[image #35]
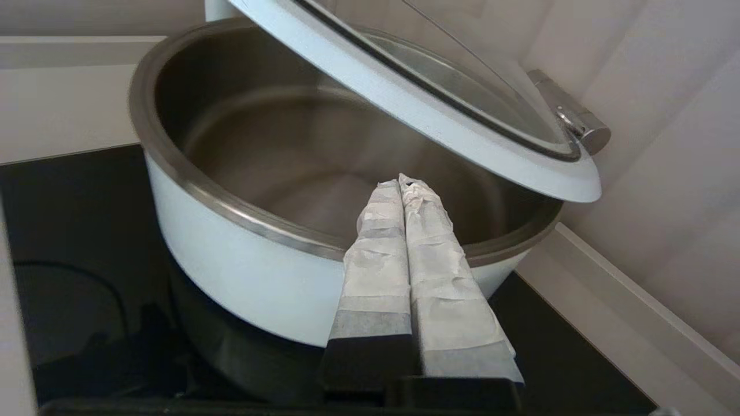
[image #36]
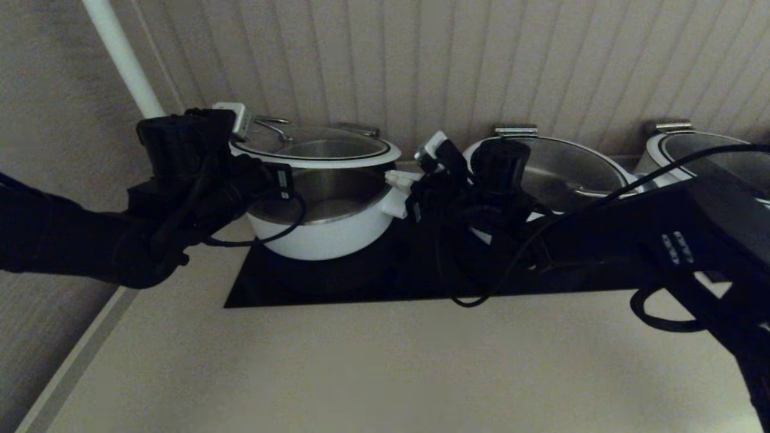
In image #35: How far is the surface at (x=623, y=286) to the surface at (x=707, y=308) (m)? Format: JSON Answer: {"estimate_m": 0.073}
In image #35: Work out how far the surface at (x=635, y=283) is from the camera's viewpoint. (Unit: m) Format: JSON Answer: {"estimate_m": 0.327}
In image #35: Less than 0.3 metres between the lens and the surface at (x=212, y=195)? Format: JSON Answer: {"estimate": true}
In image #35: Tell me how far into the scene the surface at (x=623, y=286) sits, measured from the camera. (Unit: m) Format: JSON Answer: {"estimate_m": 0.322}
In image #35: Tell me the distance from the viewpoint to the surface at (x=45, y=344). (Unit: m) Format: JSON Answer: {"estimate_m": 0.228}
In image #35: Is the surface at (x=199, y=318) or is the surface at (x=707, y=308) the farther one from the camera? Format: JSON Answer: {"estimate": "surface at (x=707, y=308)"}
